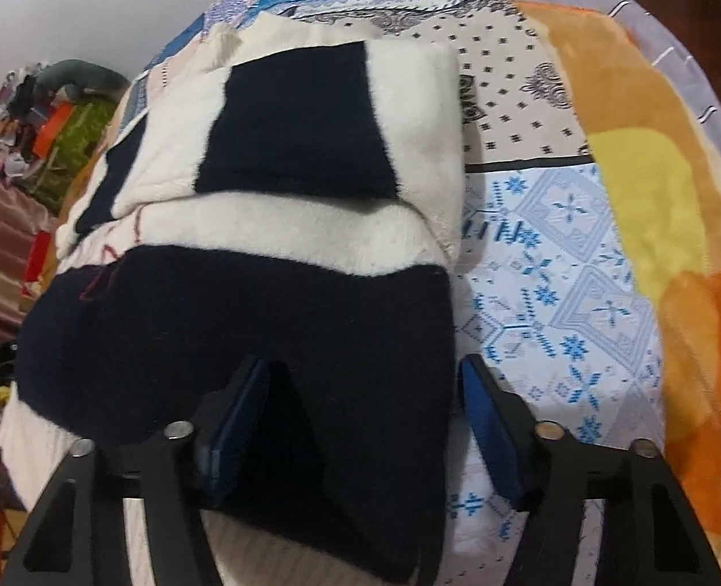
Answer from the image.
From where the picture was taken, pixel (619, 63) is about 16.9 centimetres away.
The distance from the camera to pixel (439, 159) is 15.7 centimetres.
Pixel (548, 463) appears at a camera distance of 6.4 centimetres.
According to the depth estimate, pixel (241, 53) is 24.8 centimetres from the camera.
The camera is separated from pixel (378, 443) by 10.0 centimetres.
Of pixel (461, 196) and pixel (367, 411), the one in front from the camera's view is pixel (367, 411).
